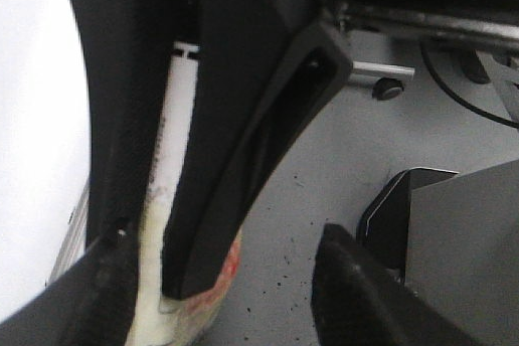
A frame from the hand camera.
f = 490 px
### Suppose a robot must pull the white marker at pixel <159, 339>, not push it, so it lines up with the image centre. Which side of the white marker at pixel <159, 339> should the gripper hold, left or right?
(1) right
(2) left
(1) right

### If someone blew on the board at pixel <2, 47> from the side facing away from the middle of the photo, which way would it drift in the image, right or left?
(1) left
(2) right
(2) right

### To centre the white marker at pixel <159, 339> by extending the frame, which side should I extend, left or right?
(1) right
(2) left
(2) left

